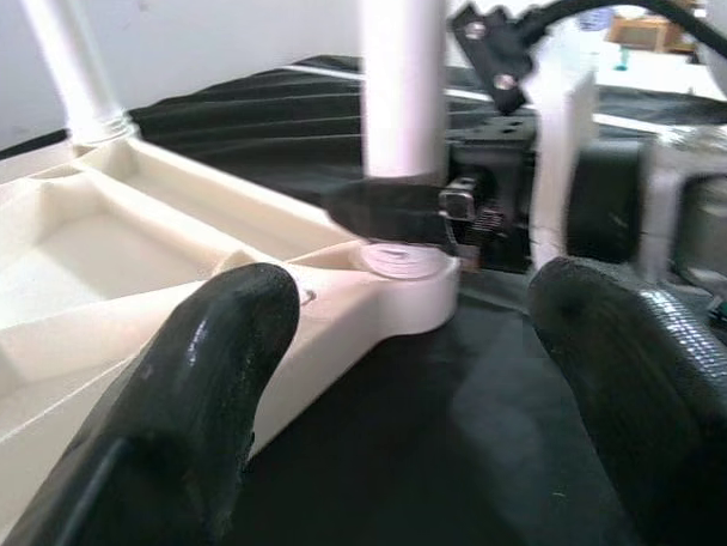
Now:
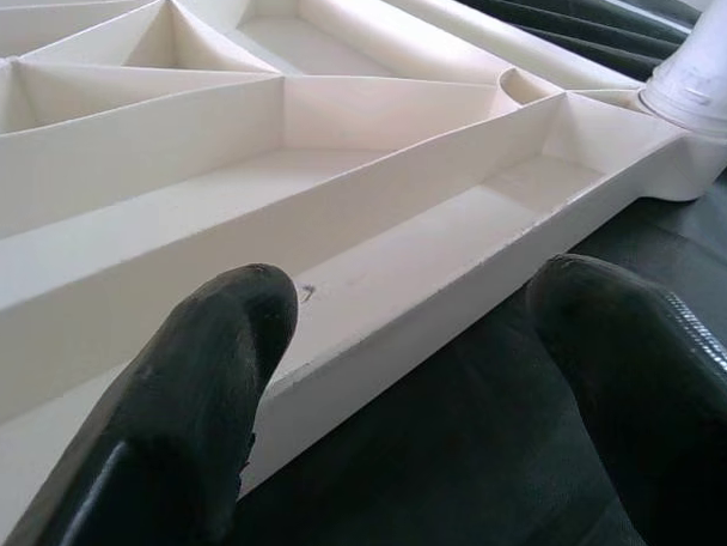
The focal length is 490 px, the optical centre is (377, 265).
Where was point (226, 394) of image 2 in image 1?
on the gripper
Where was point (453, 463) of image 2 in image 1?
out of view
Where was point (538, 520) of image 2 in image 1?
out of view
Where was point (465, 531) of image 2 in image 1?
out of view
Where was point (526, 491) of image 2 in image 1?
out of view
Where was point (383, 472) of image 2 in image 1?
out of view
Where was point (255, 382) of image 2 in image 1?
on the gripper
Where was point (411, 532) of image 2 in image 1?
out of view
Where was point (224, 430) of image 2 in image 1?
on the gripper
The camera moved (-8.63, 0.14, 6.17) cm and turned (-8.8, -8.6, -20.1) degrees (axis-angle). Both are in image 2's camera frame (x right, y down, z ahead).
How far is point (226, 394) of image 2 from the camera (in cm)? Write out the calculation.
Same point in image 1: it moves with the camera, so can't triangulate
Estimated depth ≈ 6.7 cm
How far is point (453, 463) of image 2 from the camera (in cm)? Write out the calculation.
Same point in image 1: out of view, so can't triangulate
Estimated depth ≈ 13.6 cm
